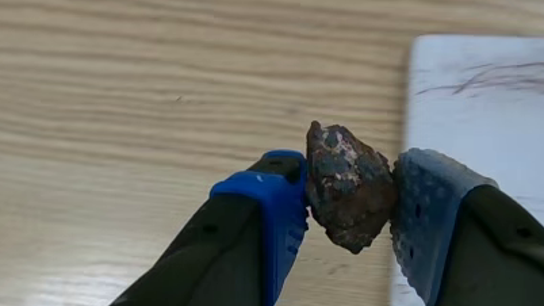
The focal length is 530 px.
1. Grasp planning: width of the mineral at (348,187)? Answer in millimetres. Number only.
22
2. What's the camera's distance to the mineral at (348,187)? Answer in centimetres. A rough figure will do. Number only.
13
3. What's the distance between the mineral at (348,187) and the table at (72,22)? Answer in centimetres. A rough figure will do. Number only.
15
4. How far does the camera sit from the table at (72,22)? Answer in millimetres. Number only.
215
